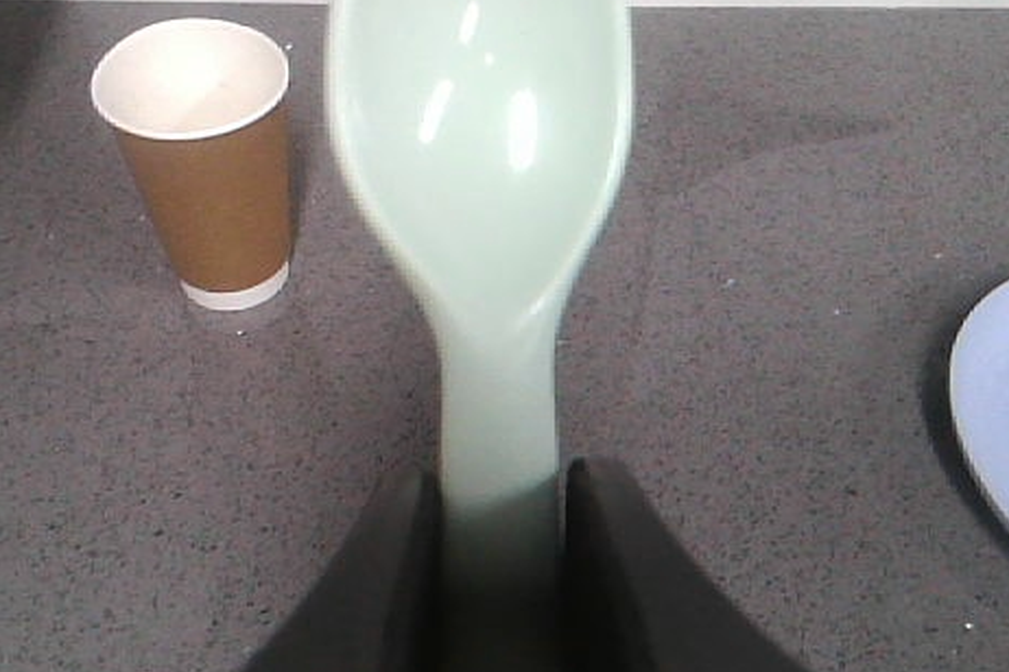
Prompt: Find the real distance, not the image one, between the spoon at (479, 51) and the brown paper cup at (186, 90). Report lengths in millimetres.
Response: 422 millimetres

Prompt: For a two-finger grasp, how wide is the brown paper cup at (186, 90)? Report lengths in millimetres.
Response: 71 millimetres

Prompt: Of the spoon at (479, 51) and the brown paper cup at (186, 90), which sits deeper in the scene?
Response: The brown paper cup

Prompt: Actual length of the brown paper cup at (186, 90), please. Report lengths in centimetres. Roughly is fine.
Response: 14 centimetres

